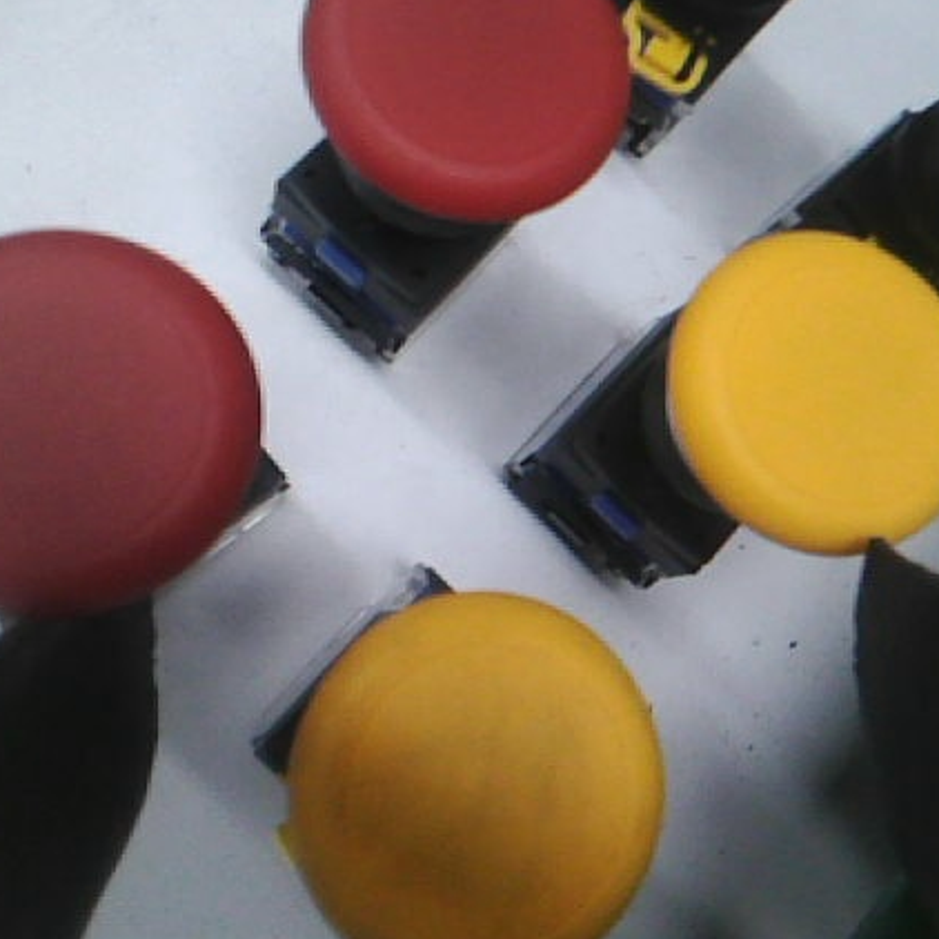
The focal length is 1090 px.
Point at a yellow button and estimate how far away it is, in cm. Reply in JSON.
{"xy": [470, 779], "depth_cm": 10.9}
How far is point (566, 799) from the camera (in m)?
0.110
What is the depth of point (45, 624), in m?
0.099
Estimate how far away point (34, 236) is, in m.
0.110
